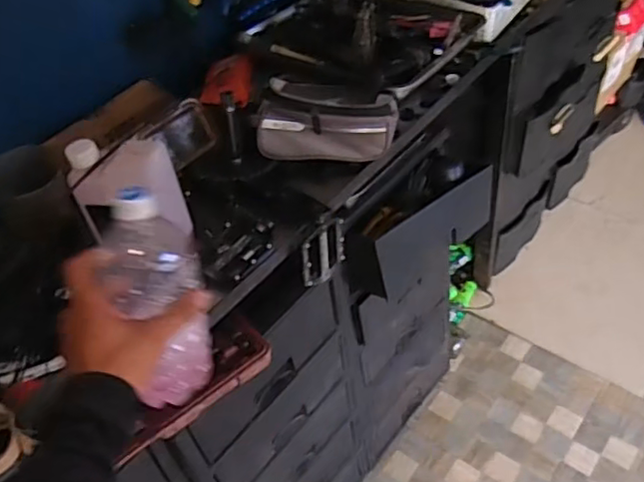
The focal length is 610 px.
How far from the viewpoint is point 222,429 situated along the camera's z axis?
908 millimetres

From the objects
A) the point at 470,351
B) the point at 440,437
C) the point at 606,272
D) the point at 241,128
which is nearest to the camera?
the point at 241,128

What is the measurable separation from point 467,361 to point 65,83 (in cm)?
120.4

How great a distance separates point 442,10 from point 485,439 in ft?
3.255

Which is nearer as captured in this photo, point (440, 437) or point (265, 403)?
point (265, 403)

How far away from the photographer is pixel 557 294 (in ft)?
5.886

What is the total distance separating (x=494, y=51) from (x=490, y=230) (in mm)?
632

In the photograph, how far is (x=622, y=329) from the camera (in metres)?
1.688

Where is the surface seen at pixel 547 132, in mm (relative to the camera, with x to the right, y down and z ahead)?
(545, -263, 1481)

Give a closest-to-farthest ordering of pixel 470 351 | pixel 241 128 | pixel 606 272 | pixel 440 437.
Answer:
pixel 241 128
pixel 440 437
pixel 470 351
pixel 606 272

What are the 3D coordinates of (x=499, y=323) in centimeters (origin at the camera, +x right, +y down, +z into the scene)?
(50.0, 23.3, 172.8)

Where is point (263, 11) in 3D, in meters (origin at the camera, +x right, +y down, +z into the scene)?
(-0.112, -0.437, 1.166)

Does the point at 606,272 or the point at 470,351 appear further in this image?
the point at 606,272

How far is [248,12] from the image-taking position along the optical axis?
1.141 m

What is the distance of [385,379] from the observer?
4.437 feet

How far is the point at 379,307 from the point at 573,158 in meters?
1.065

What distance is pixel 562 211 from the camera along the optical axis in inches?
77.89

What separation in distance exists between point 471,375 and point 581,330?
1.157ft

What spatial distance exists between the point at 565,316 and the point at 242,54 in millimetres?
1176

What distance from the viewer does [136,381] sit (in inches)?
19.20

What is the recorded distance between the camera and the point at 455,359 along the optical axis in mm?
1649

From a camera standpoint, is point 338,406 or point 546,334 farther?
point 546,334

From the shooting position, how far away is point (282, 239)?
87.2 cm
